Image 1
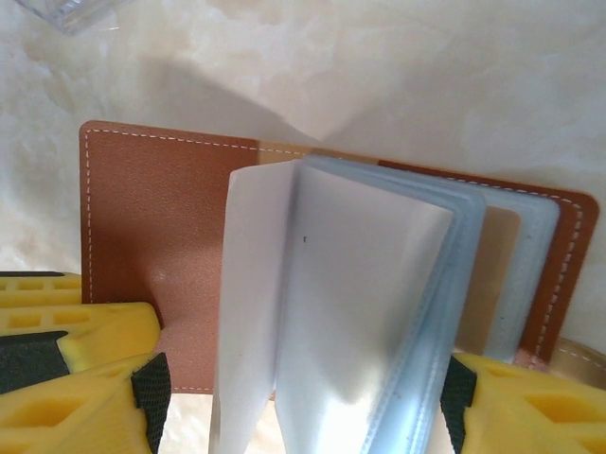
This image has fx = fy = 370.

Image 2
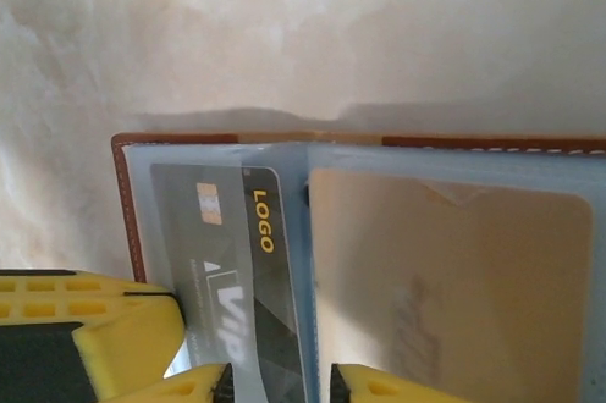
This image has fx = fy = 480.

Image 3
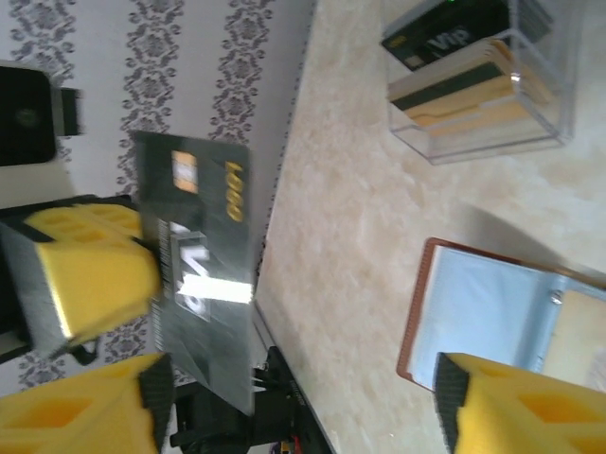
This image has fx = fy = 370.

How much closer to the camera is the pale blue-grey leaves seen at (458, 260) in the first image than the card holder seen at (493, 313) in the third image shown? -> 14.5 cm
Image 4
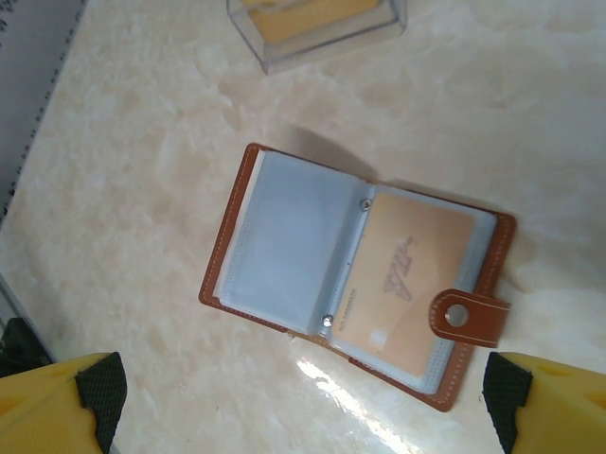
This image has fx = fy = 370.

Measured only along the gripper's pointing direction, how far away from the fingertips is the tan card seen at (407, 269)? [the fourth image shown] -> 9.7 cm
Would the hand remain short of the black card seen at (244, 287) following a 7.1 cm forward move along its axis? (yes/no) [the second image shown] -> No
